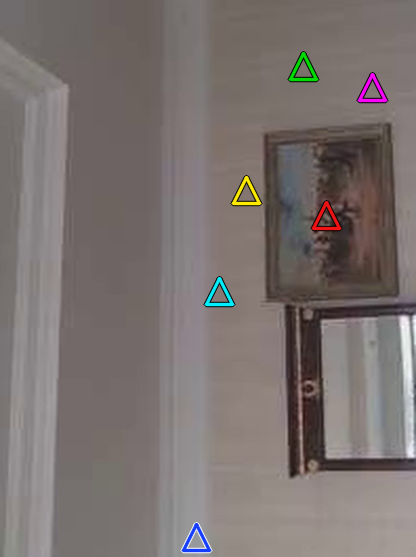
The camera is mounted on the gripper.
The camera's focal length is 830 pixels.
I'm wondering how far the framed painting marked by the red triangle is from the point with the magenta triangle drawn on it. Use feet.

about 2.1ft

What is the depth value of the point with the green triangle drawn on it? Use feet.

about 12.7ft

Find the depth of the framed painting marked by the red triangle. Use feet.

about 12.2ft

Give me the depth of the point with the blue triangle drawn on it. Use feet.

about 12.2ft

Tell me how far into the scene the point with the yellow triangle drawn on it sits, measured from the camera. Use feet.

about 12.8ft

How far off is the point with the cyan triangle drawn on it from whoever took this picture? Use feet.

about 12.7ft

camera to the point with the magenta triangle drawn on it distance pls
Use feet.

about 12.3ft

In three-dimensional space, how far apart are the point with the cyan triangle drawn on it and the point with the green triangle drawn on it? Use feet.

about 3.8ft

